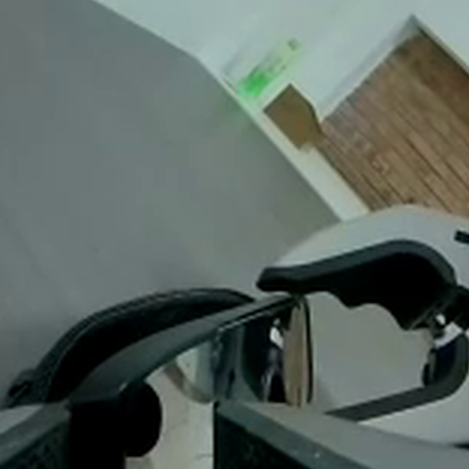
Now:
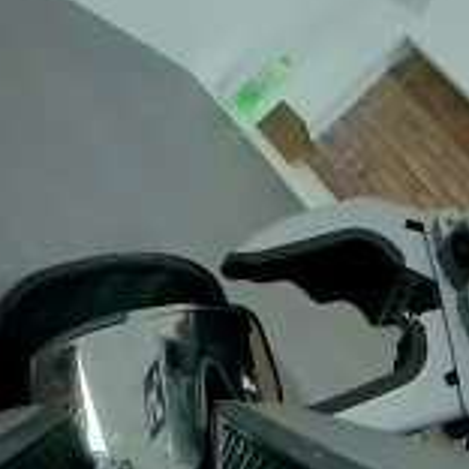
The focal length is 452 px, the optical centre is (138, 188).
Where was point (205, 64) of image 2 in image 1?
[210, 49]
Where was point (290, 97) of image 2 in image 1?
[297, 81]
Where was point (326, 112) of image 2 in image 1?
[332, 94]
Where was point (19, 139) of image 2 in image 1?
[34, 145]
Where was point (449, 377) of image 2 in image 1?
out of view
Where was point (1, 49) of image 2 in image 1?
[9, 48]
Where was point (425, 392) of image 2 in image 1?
[461, 410]
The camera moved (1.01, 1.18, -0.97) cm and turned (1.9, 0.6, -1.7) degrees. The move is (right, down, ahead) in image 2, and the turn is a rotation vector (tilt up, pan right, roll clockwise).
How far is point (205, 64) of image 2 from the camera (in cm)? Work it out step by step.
In image 1: (210, 49)
Lens distortion: small
Corrected for the turn = (210, 49) rotated by (-1.9, -0.6, 1.7) degrees = (208, 68)
Parallax in y = 68 − 64 = 4 px, too small to triangulate
Estimated depth ≈ 117.4 cm
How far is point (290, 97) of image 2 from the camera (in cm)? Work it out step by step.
In image 1: (297, 81)
Lens distortion: too large to triangulate
Estimated depth ≈ 168.8 cm
